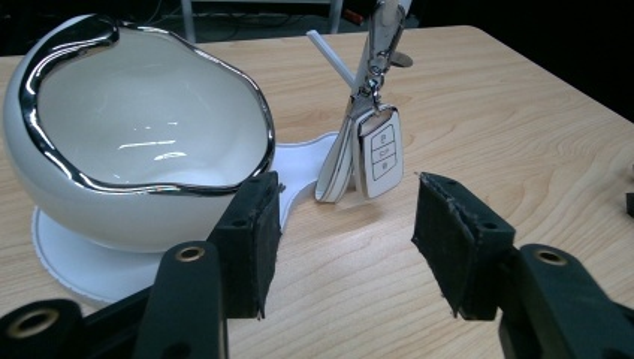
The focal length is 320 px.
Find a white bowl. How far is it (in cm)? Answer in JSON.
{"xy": [139, 138], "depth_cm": 22.1}
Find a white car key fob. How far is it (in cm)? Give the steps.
Location: (377, 141)
Edges: (375, 111), (380, 193)
Apparent size = √((380 - 375)² + (193 - 111)²) = 82 px
True size ≈ 6.3 cm
Distance from the camera = focal length × true size / apparent size = 320 × 6.3 / 82 = 24.6 cm
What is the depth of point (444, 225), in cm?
8.5
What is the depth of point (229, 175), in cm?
24.4
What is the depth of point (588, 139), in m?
0.397
